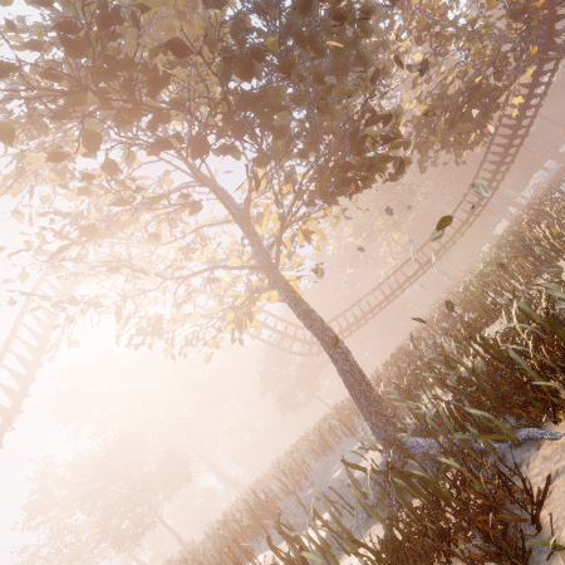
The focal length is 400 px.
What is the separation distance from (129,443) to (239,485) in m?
14.9

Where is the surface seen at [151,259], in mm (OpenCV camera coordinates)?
(-4551, -800, 14525)

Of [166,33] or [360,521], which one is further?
[166,33]

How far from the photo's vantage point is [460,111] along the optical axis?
65.9ft

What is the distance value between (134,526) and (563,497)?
41.6m

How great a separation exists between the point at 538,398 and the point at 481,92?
2088 cm

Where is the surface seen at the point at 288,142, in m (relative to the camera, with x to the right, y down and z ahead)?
(0.16, -3.03, 8.82)

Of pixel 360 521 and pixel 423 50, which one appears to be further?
pixel 423 50

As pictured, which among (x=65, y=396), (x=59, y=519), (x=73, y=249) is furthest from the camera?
(x=65, y=396)

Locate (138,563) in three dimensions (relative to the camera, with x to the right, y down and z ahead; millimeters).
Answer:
(-14886, 29418, 42504)

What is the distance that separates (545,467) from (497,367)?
4.11 metres

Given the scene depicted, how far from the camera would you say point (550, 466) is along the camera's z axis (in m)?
3.96

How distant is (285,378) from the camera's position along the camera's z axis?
43.1m

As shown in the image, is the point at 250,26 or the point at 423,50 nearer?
the point at 250,26

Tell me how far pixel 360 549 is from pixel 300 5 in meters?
9.35

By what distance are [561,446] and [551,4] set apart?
77.4 ft

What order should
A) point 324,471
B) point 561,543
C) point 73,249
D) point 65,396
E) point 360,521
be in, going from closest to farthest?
point 561,543 → point 360,521 → point 324,471 → point 73,249 → point 65,396

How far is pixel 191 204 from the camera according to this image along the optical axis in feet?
31.2

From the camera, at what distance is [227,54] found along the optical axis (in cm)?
787

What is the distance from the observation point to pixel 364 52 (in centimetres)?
849

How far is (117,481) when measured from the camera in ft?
110

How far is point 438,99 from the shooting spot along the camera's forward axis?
2170 cm

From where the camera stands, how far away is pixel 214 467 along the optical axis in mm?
46329
